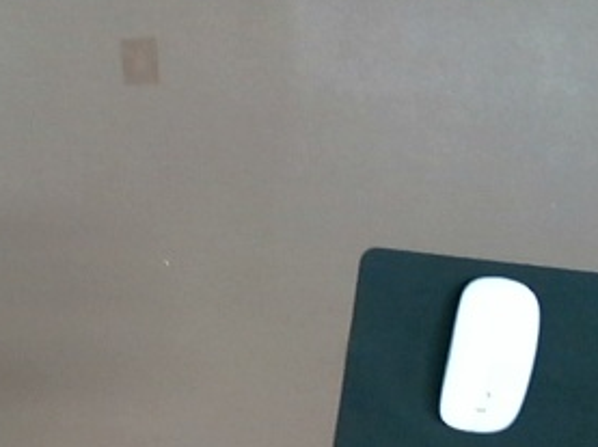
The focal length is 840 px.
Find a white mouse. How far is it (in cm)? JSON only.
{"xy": [493, 346], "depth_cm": 58.2}
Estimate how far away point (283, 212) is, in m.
0.579
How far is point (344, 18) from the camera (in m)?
0.553
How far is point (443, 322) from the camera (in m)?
0.594
